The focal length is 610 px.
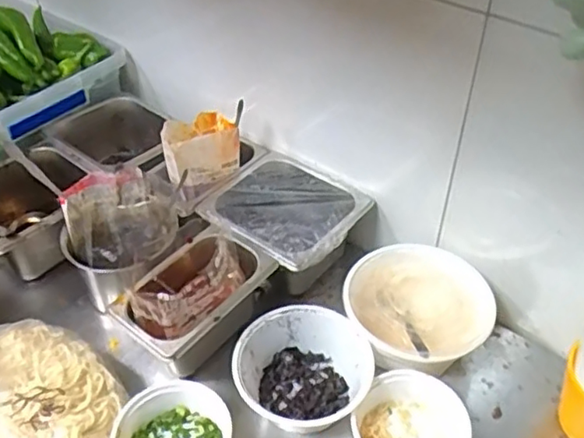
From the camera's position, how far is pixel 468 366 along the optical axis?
0.72m

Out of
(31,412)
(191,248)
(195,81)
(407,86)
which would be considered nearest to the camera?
(31,412)

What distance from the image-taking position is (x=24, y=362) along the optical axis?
0.64 m

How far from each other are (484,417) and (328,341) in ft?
0.62

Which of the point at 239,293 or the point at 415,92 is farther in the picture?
the point at 415,92

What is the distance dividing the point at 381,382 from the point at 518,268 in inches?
10.94

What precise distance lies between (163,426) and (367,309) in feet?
0.87

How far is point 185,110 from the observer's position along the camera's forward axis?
3.428ft

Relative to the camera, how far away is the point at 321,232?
0.74m

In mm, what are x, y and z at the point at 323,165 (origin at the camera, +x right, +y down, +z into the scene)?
(44, -74, 845)

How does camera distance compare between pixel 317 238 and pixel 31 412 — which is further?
pixel 317 238

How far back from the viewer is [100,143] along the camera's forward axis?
1.02 metres

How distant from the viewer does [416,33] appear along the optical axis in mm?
900

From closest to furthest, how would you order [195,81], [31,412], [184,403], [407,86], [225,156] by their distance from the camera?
[31,412], [184,403], [225,156], [407,86], [195,81]

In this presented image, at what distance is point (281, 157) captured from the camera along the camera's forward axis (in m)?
0.87

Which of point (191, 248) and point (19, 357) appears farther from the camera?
point (191, 248)

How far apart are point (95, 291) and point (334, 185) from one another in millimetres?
333

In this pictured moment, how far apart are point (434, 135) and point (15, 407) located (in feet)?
2.09

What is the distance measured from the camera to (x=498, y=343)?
29.17 inches

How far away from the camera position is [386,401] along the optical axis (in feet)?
2.21

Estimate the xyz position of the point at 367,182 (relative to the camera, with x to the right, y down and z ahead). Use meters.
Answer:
(0.104, -0.050, 0.840)

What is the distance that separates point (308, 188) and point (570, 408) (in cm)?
40.0

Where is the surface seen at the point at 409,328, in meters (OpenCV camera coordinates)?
(0.129, 0.119, 0.668)
